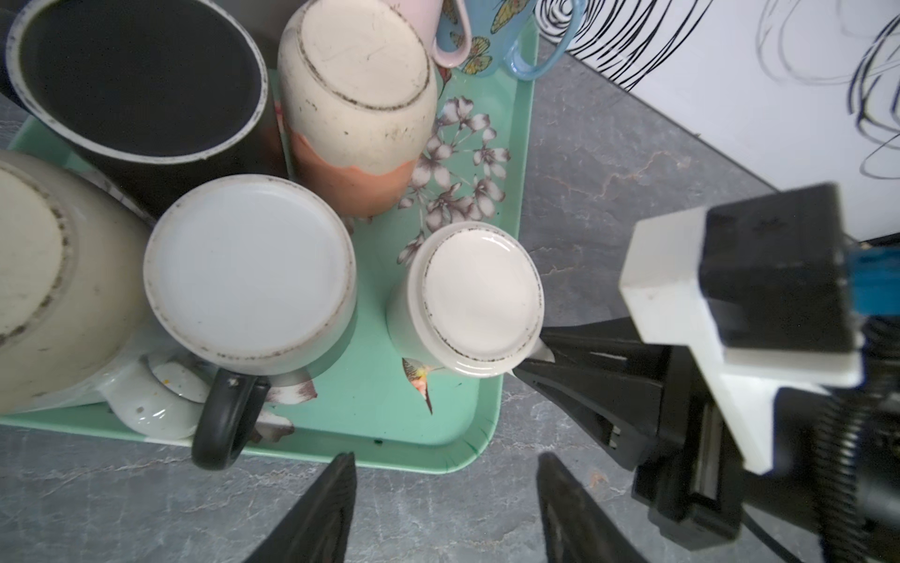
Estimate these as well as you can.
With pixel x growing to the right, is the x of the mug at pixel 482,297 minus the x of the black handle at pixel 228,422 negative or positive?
Positive

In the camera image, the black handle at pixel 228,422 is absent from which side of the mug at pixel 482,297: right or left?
Right

